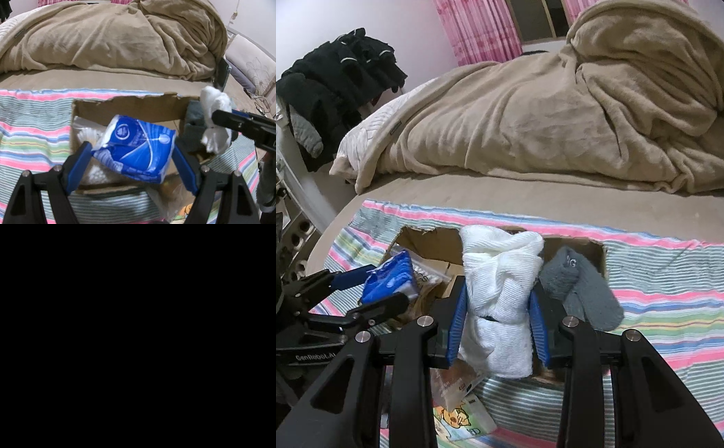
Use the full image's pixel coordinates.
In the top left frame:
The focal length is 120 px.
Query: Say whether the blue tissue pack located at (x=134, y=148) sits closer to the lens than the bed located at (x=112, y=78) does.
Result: yes
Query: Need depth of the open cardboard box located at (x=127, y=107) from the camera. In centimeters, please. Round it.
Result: It's roughly 20 centimeters from the lens.
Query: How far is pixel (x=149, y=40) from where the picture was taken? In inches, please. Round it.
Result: Roughly 14 inches.
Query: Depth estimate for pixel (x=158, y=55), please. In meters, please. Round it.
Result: Approximately 0.39 meters.
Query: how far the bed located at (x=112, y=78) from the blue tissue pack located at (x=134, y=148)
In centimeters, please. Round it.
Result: Looks like 31 centimeters.
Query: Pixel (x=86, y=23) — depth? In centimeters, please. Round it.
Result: That's 30 centimeters.
